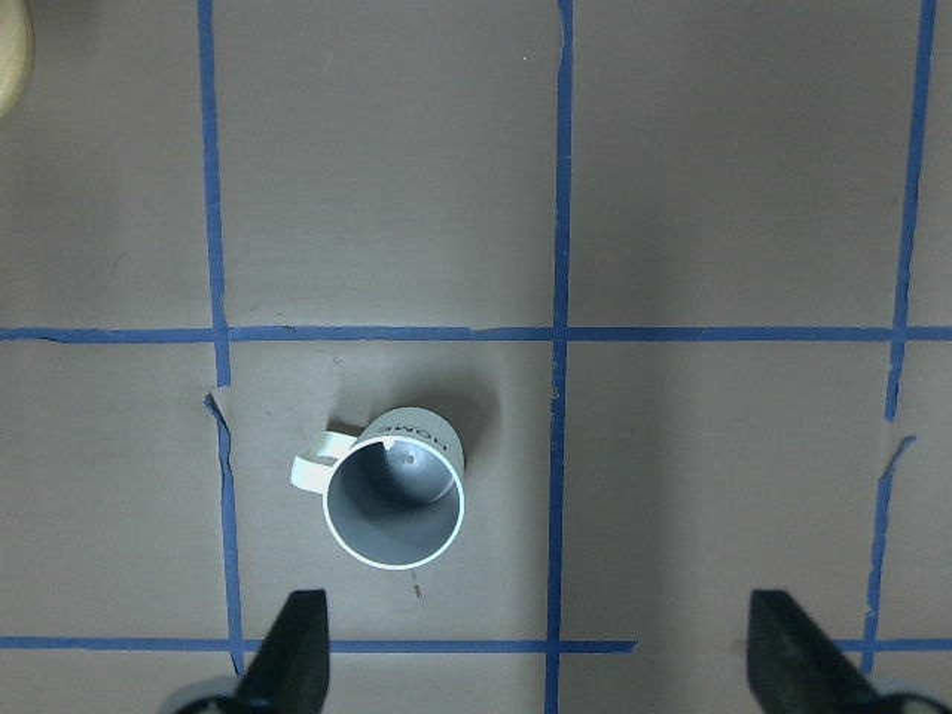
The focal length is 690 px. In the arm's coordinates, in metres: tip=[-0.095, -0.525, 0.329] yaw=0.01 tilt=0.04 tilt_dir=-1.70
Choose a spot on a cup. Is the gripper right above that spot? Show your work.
Cup: at (388, 482)
Where the gripper would land: (500, 372)
Offset right in the image ≈ -0.082 m
Offset up in the image ≈ -0.081 m
Image right, in the arm's axes = (cos(yaw), sin(yaw)) = (cos(0.01), sin(0.01)) = (1.000, 0.010)
Image up, in the arm's axes = (-sin(yaw), cos(yaw)) = (-0.010, 1.000)
Move = offset right × image right + offset up × image up = -0.082 × (1.000, 0.010) + (-0.081) × (-0.010, 1.000) = (-0.081, -0.082) m
Goal = tip + move = (-0.095, -0.525) + (-0.081, -0.082) = (-0.176, -0.607) m
Length of the move = √((-0.081)² + (-0.082)²) = 0.115 m
Lined up (within 0.02 m)? 0.115 ≥ 0.02, so no
